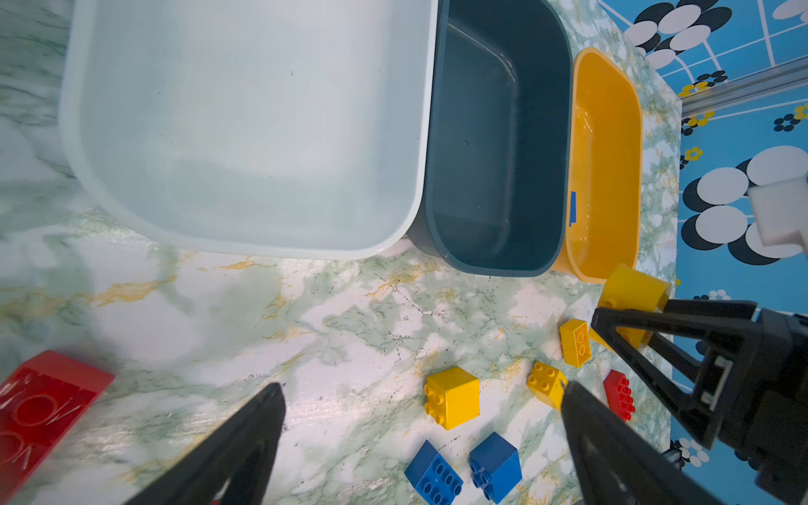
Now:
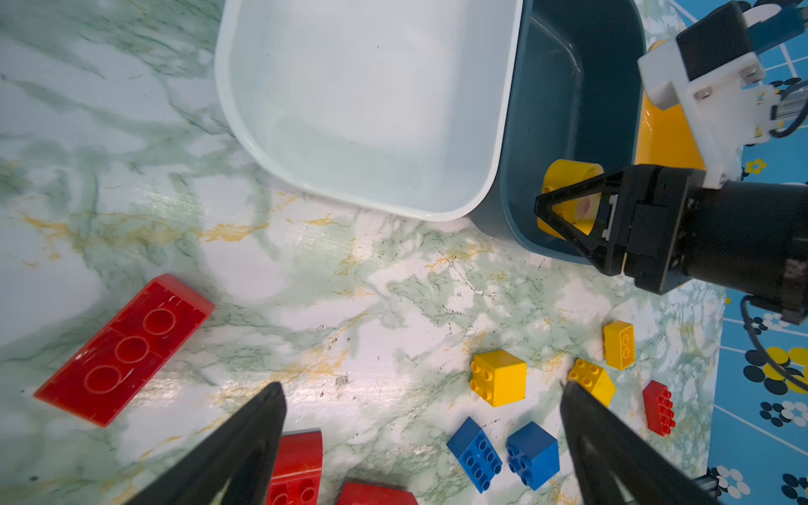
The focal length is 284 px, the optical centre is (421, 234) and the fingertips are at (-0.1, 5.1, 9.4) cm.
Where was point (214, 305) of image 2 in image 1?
[115, 375]
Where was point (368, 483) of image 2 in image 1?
out of view
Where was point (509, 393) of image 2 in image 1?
[462, 413]
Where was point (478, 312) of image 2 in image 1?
[428, 332]
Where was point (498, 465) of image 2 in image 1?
[458, 486]
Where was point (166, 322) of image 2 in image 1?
[45, 409]
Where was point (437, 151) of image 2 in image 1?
[363, 177]
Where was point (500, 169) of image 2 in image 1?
[425, 194]
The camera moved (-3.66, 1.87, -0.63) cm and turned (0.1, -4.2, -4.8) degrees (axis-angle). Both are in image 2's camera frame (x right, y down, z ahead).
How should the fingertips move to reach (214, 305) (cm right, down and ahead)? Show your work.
Same point in image 1: (115, 375)
Lens distortion: small
Corrected for the turn = (115, 375) rotated by (-0.1, 4.2, 4.8) degrees = (147, 342)
Parallax in x = 147 − 214 = -67 px
Pixels from centre = 147 − 421 = -274 px
Depth = (focal length × move right − pixels from centre × move ahead) / parallax = (284 × (-3.66) − (-274) × (-0.63)) / (-67) = (-1039.44 − 172.62) / (-67) = -1212.06 / (-67) = 18.1 cm
Right of the camera ≈ -13.3 cm
Down from the camera ≈ 4.3 cm
Offset = (right, down, depth) − fingertips = (-13.3, 4.3, 18.1) − (-0.1, 5.1, 9.4) = (-13.2, -0.8, 8.7) cm
Is that point where the fingertips would close? no
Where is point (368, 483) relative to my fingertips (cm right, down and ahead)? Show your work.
Same point in image 1: out of view, so can't triangulate
Depth by eye ≈ 22.8 cm
Right of the camera ≈ -4.3 cm
Down from the camera ≈ 18.8 cm
Offset = (right, down, depth) − fingertips = (-4.3, 18.8, 22.8) − (-0.1, 5.1, 9.4) = (-4.2, 13.7, 13.4) cm
Is that point where the fingertips would close? no
